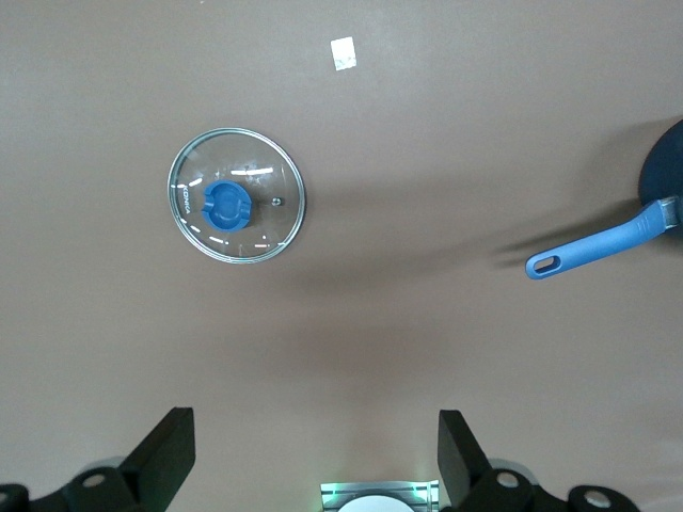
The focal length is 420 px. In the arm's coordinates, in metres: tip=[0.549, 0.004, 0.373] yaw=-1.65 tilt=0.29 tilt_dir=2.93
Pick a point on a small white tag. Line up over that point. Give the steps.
Small white tag: at (344, 52)
Going straight down, the gripper lands at: (347, 198)
Error right in the image ≈ -0.001 m
Error up in the image ≈ 0.164 m
Image right, in the arm's axes = (cos(yaw), sin(yaw)) = (cos(-1.65), sin(-1.65)) = (-0.079, -0.997)
Image up, in the arm's axes = (-sin(yaw), cos(yaw)) = (0.997, -0.079)
Move = error right × image right + error up × image up = -0.001 × (-0.079, -0.997) + 0.164 × (0.997, -0.079) = (0.164, -0.012) m
New position = tip + move = (0.549, 0.004) + (0.164, -0.012) = (0.713, -0.008) m
Distance to move = √(0.164² + (-0.012)²) = 0.164 m
Lined up already (within 0.02 m)? 0.164 ≥ 0.02, so no
